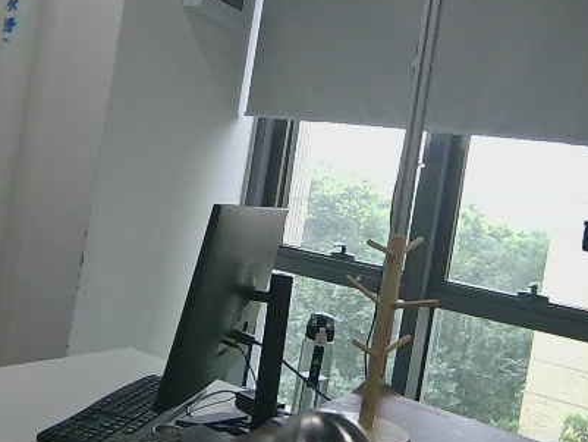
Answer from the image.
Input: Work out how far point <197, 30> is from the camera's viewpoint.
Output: Roughly 108.7 inches.
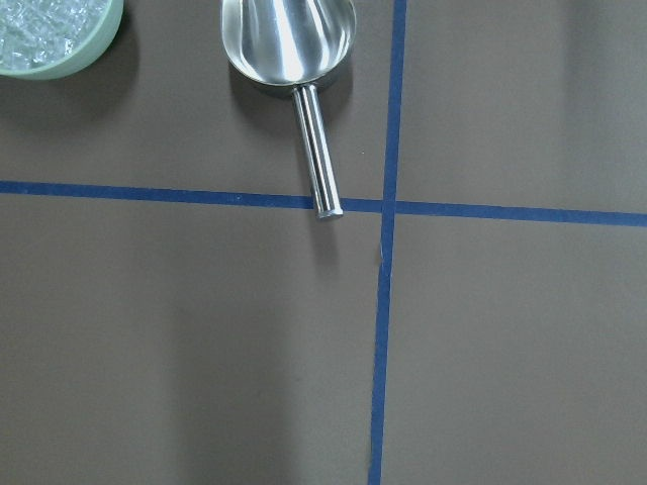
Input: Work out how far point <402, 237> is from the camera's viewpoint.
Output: Roughly 14.4 inches.
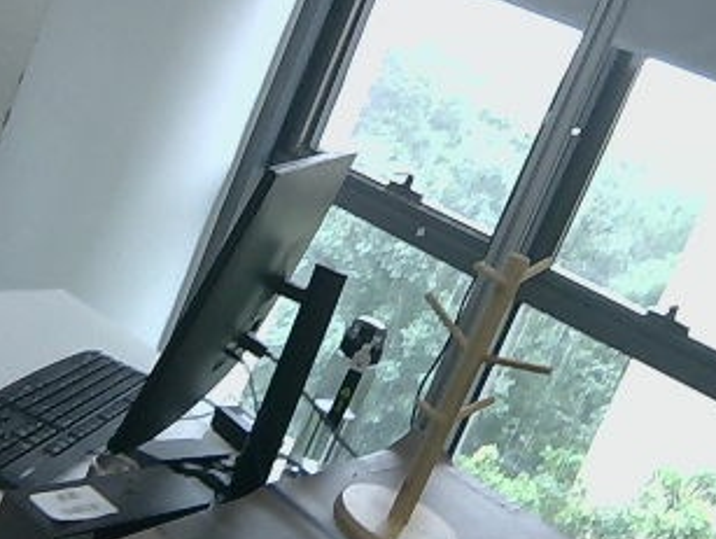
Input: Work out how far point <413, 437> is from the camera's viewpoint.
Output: Roughly 53.4 inches.
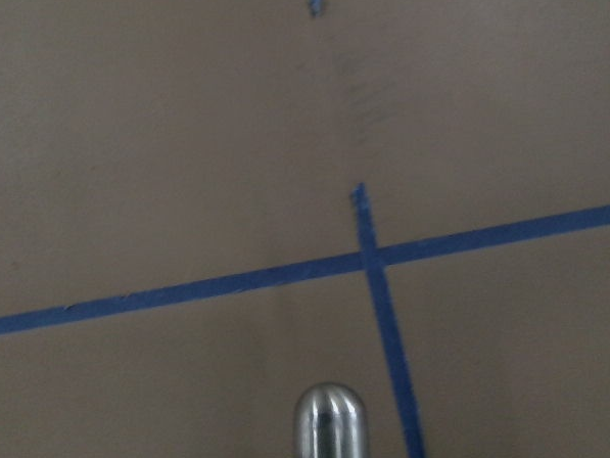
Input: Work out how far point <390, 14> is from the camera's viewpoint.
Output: Roughly 10.6 inches.
